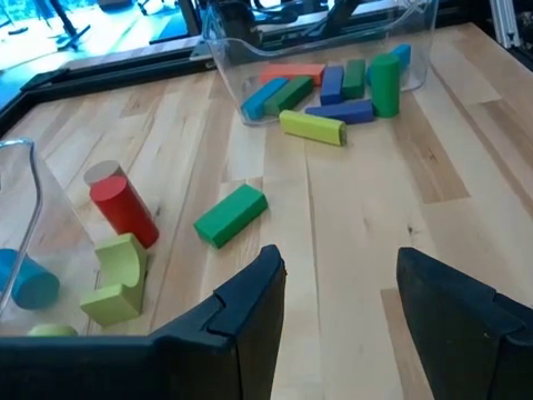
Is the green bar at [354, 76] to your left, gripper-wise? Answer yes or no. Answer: No.
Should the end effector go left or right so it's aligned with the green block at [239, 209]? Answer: Left.
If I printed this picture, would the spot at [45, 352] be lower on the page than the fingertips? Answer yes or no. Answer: Yes.
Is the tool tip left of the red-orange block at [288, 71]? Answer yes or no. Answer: No.
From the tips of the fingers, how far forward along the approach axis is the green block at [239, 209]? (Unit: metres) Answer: It's 0.190 metres.
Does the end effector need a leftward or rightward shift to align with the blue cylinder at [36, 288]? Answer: I'd say left.
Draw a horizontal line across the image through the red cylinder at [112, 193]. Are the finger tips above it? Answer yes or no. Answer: No.
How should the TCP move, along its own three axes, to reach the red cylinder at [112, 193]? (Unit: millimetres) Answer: Using the gripper's own axes, the move from the fingertips to the red cylinder at [112, 193] is 162 millimetres left, 32 millimetres down and 166 millimetres forward.
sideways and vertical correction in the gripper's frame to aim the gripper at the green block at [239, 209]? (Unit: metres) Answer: To line the gripper up with the green block at [239, 209] in its own frame, it should move 0.069 metres left and 0.054 metres down.
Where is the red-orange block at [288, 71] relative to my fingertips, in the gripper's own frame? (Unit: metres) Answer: It's 0.035 metres left, 0.057 metres up and 0.357 metres forward in the gripper's frame.
